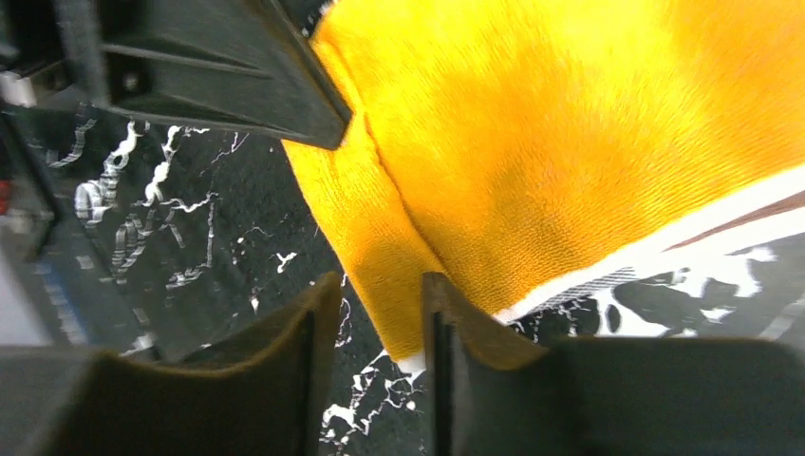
* **the orange-yellow towel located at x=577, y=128 fingertip range:** 82 mm
